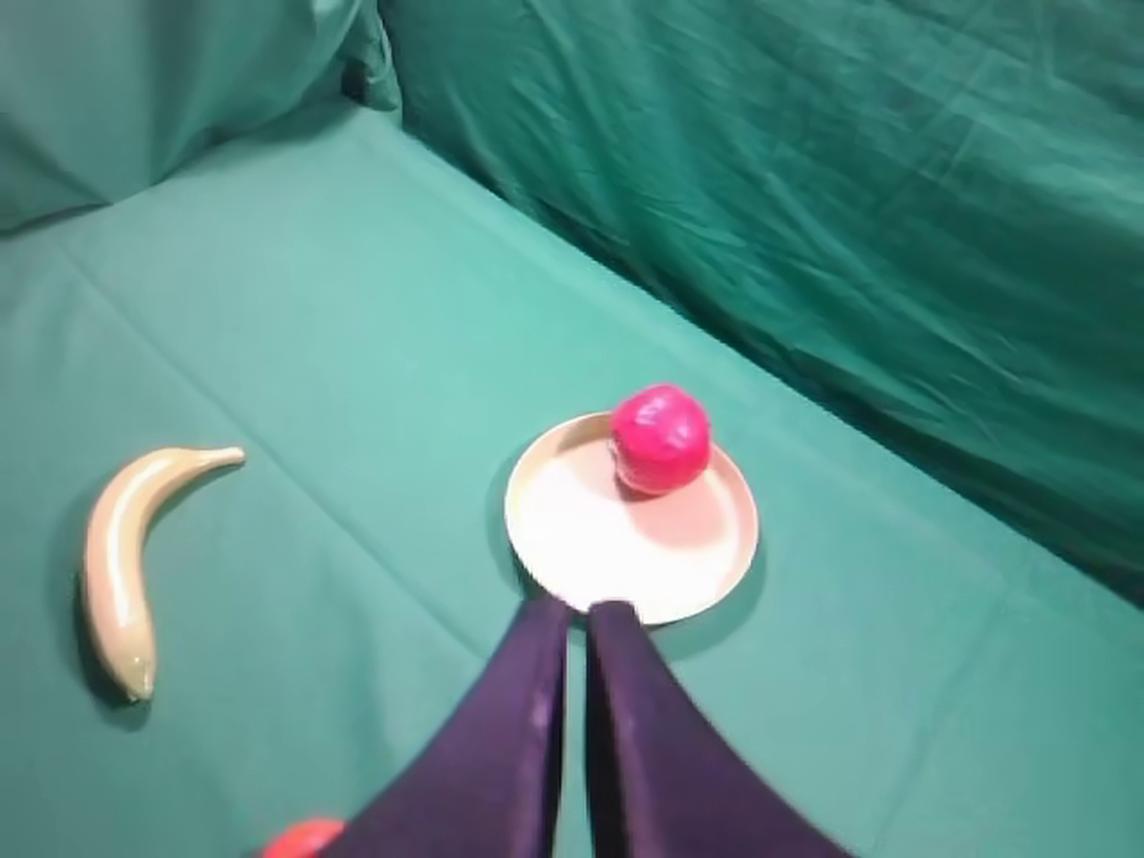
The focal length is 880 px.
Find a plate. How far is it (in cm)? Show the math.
Pixel: (594, 540)
Opposite edges: (508, 487), (752, 559)
Apparent size = sqrt((752 - 508)^2 + (559 - 487)^2) = 254 px
True size ≈ 18.3 cm
Distance = focal length * true size / apparent size = 880 * 18.3 / 254 = 63.4 cm
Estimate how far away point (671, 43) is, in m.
0.70
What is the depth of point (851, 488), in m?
0.69
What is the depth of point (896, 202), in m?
0.64
